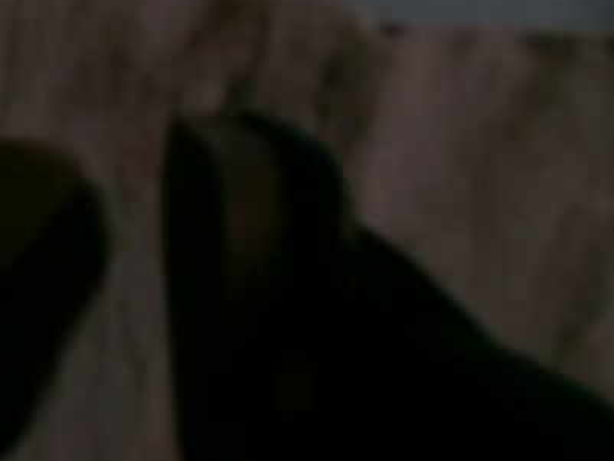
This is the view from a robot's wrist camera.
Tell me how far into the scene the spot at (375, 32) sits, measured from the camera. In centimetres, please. 13.9
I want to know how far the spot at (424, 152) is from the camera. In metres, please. 0.147
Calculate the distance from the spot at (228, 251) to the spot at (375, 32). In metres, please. 0.068
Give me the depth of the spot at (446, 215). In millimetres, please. 150
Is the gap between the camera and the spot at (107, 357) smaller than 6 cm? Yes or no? no
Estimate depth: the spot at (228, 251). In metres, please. 0.082
